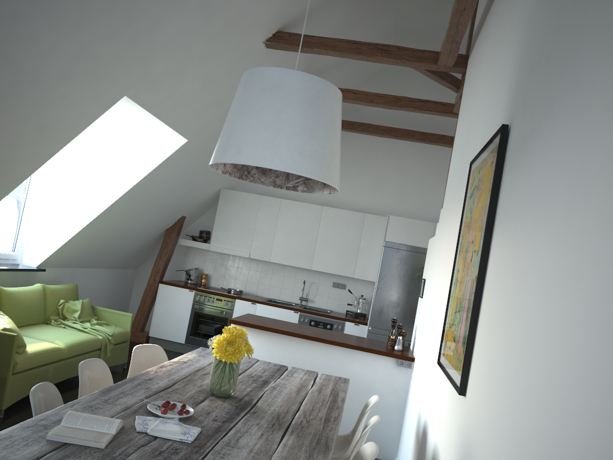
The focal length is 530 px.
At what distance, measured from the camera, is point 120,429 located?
206cm

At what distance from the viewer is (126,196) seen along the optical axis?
5.77 m

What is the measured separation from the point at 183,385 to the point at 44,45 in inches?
87.0

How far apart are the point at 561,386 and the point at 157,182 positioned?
5.39 meters

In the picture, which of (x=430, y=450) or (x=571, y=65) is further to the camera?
(x=430, y=450)

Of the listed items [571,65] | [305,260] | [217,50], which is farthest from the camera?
[305,260]

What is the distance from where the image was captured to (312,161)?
8.30ft

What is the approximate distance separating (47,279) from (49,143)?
2.45 metres

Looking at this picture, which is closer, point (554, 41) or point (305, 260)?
point (554, 41)

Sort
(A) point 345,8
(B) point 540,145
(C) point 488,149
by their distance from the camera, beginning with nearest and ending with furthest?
(B) point 540,145 < (C) point 488,149 < (A) point 345,8

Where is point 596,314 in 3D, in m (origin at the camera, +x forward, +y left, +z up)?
(1.10, -0.60, -0.18)

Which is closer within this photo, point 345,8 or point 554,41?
point 554,41

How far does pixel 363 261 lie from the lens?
23.9 ft

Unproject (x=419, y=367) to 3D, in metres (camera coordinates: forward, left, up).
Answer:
(4.10, -0.88, -1.06)

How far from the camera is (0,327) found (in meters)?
4.09

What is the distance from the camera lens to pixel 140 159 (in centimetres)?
570

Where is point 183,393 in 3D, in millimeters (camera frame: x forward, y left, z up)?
(2712, 628, -833)

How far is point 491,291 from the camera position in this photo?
2100 mm

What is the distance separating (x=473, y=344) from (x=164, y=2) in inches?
118

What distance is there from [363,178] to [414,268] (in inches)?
66.6

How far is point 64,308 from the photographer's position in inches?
221

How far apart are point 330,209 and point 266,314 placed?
1690 mm

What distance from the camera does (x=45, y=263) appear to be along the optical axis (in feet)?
19.1
